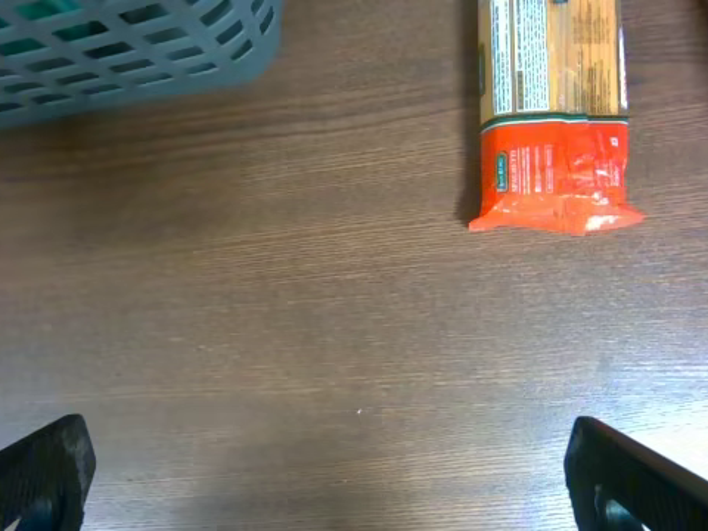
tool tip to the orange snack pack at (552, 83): 27.6 centimetres
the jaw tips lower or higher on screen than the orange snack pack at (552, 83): lower
